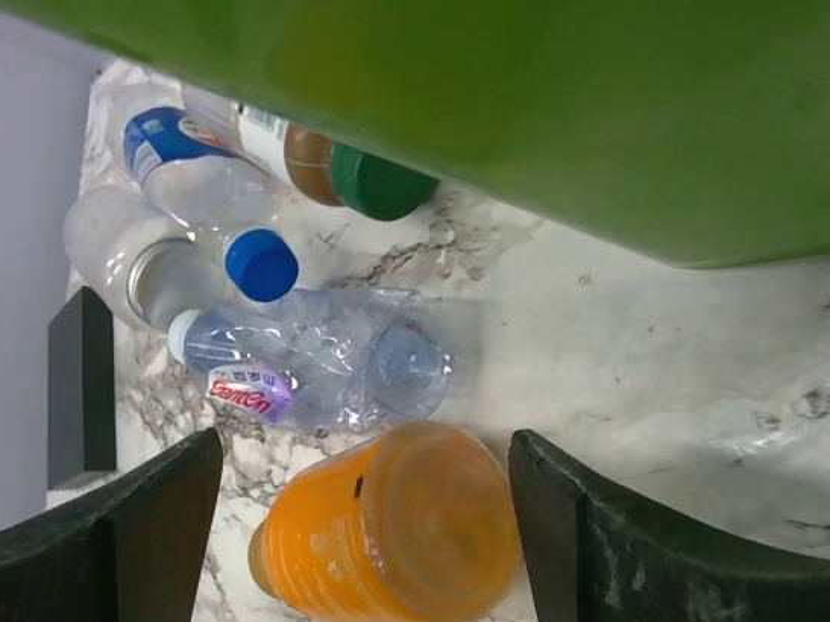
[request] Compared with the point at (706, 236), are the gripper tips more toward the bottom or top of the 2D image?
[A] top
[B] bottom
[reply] [B]
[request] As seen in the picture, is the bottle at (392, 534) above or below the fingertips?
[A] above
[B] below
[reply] [B]
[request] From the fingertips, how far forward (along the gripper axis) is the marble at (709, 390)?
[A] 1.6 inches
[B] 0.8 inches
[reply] [B]
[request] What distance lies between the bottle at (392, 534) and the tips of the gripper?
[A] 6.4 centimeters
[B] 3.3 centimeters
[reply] [B]
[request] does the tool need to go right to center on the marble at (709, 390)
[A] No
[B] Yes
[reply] [B]
